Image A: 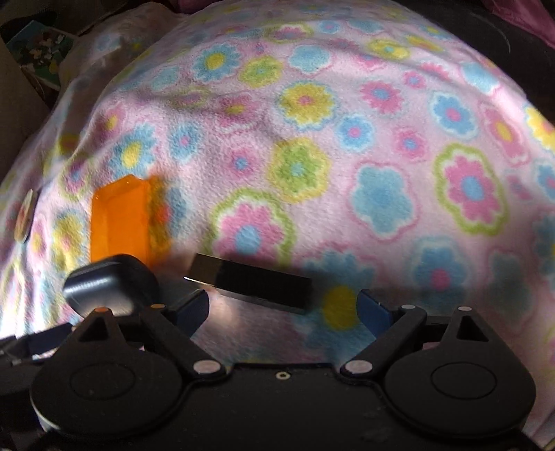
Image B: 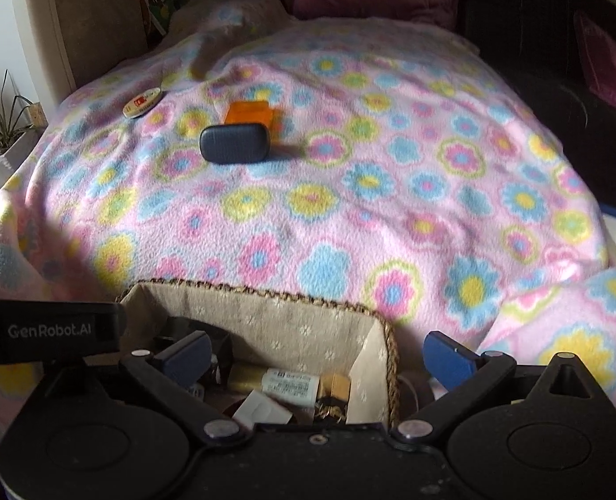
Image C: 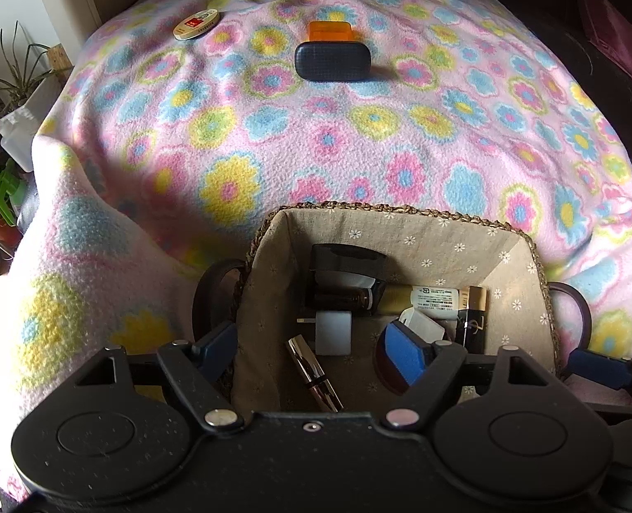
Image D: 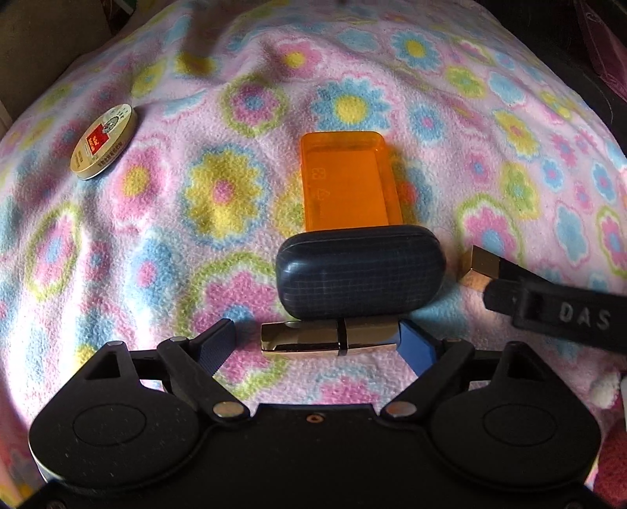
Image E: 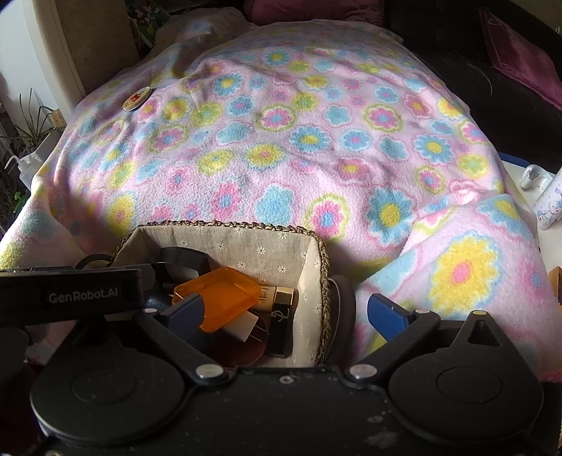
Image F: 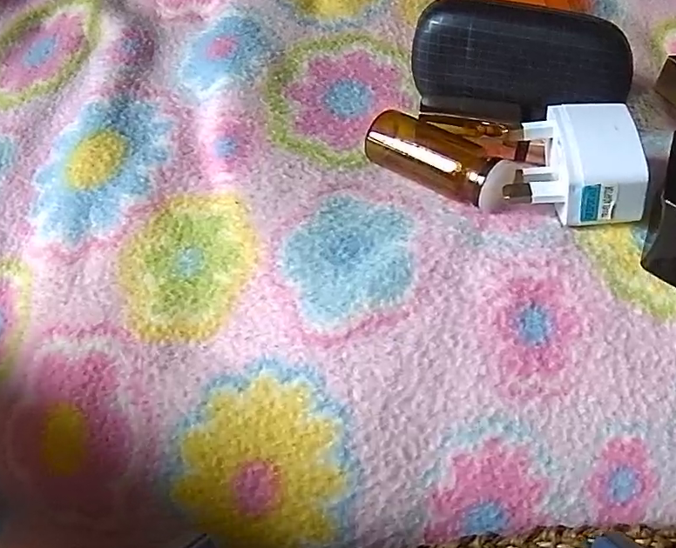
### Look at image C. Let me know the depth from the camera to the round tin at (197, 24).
About 32.5 cm.

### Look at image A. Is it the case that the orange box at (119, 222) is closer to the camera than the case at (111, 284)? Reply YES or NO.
NO.

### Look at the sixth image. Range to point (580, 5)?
About 29.5 cm.

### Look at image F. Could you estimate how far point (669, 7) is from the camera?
About 29.8 cm.

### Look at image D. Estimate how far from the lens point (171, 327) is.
About 14.3 cm.

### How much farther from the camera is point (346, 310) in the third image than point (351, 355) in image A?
12.5 cm.

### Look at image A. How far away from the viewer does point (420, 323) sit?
About 7.7 cm.

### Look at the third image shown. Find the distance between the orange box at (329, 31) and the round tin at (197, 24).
About 19.2 cm.

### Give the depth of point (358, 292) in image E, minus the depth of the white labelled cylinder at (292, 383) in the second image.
-4.0 cm.

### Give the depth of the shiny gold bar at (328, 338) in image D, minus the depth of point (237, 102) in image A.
-8.8 cm.

